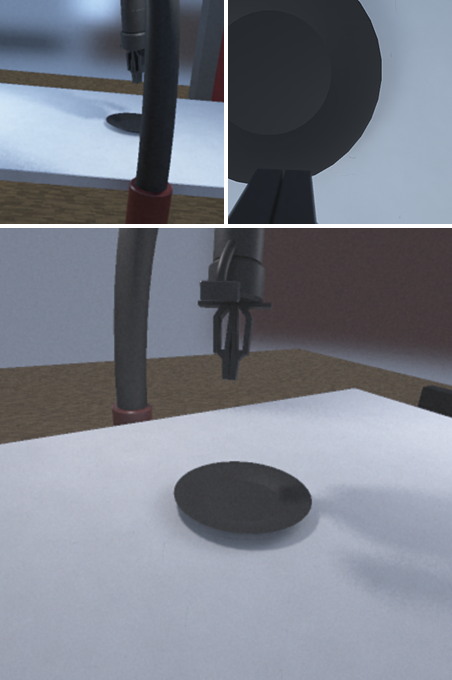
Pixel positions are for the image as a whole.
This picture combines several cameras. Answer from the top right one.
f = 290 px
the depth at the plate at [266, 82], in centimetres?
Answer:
Its depth is about 25.7 centimetres.
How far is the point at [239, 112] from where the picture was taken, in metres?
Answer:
0.255 metres.
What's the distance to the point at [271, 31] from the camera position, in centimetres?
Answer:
The camera is 25.7 centimetres from the point at [271, 31].
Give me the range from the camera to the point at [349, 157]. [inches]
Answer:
The depth is 10.4 inches.
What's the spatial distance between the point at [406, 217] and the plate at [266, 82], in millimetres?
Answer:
That's roughly 175 millimetres.
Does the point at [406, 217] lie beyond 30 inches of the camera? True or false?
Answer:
false
